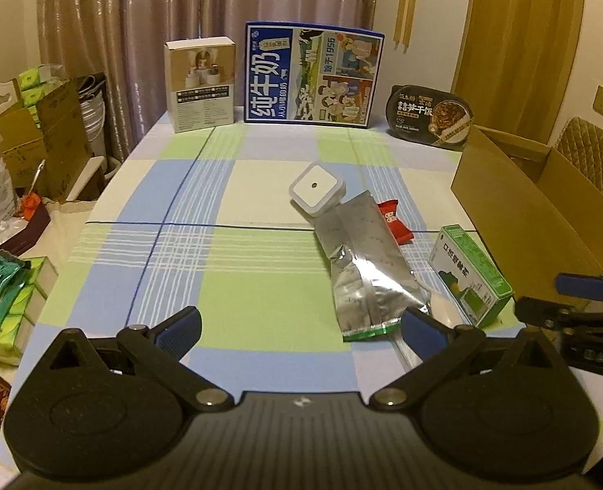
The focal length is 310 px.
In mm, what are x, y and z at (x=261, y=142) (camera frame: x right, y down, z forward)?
(-77, -197, 560)

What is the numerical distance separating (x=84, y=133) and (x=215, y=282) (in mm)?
1278

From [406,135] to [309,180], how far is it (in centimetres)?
35.1

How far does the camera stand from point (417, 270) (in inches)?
13.87

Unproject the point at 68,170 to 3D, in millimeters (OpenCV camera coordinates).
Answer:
(-927, -286, 929)

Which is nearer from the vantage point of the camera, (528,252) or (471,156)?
(528,252)

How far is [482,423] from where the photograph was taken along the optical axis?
4.6 centimetres

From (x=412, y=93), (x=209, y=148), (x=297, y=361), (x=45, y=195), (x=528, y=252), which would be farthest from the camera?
(x=45, y=195)

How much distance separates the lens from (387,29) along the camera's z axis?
1.009 meters

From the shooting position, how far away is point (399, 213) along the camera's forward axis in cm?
43.1

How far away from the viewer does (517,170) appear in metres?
0.308

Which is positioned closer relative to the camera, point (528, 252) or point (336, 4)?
point (528, 252)

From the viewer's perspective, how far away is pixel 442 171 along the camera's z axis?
21.41 inches

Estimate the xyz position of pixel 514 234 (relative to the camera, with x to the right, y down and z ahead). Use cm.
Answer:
(27.2, -1.2, 32.3)

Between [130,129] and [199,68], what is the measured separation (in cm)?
120.9

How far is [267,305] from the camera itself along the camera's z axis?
0.299 m

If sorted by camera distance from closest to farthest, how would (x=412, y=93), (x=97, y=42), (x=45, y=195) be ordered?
1. (x=412, y=93)
2. (x=45, y=195)
3. (x=97, y=42)

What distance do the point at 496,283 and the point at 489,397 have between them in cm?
26.1

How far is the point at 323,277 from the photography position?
1.093ft

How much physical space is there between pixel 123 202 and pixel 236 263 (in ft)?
0.709

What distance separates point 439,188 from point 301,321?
0.363 meters

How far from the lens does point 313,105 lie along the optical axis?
0.605 meters

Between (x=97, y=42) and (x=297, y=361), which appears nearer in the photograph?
(x=297, y=361)
